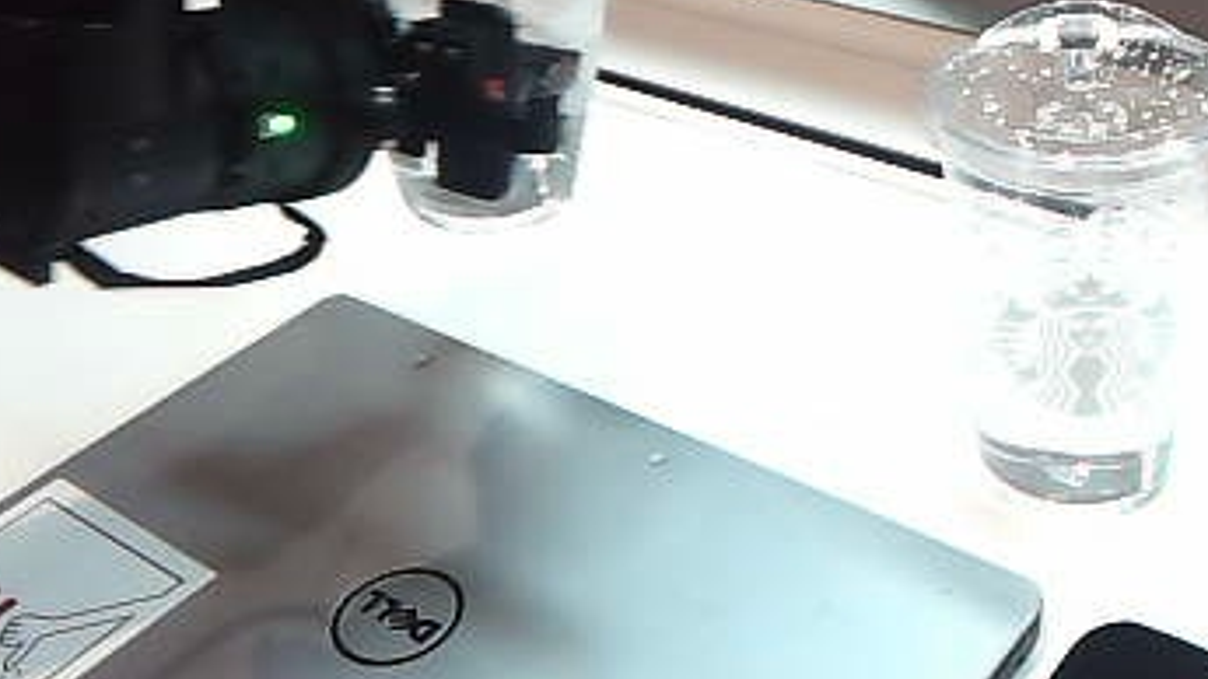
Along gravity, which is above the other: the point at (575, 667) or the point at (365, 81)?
point at (365, 81)
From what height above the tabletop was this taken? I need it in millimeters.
361
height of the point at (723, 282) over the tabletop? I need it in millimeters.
0
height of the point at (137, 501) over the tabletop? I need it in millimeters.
18
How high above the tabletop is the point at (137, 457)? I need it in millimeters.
19
